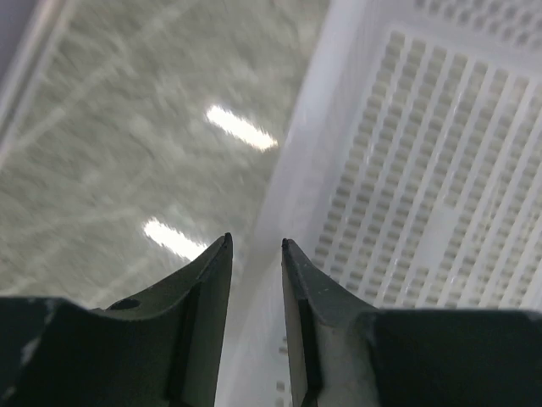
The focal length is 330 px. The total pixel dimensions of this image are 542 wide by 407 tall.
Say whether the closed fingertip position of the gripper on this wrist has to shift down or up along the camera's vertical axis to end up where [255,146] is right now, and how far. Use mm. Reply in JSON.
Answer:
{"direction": "up", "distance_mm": 62}

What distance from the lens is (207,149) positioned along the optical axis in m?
0.249

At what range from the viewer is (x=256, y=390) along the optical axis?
0.899 feet

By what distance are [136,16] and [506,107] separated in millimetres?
285

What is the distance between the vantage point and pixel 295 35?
23.8cm

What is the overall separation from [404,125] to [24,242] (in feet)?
1.020

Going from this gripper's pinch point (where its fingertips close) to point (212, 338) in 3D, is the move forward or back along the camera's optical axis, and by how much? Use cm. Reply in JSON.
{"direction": "back", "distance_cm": 4.9}

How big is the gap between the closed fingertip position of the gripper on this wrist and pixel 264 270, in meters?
0.106

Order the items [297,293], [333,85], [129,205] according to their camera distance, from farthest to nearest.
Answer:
[129,205]
[333,85]
[297,293]

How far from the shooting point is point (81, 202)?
0.835 feet

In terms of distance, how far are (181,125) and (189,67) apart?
1.65 inches

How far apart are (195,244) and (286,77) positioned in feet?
0.470

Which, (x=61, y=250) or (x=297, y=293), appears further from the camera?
(x=61, y=250)

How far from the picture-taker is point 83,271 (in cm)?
26.2

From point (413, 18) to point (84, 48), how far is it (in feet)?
0.776

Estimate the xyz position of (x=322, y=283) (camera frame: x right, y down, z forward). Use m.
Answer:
(0.015, 0.022, 0.093)

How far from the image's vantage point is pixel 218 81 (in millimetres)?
243

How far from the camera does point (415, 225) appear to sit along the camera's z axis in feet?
0.845

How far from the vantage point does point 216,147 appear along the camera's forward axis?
0.249 meters

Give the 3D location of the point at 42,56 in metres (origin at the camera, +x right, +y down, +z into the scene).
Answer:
(-0.167, -0.109, 0.240)

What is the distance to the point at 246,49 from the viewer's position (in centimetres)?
24.0

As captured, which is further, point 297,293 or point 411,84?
point 411,84

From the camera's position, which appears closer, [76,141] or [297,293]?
[297,293]

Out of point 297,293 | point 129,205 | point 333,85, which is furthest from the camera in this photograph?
point 129,205

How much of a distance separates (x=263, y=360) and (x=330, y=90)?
0.215 m

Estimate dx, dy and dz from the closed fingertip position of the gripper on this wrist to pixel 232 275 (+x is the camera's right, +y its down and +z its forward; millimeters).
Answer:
(-22, 35, 102)

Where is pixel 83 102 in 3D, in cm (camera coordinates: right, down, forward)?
(-13.6, -7.6, 24.0)
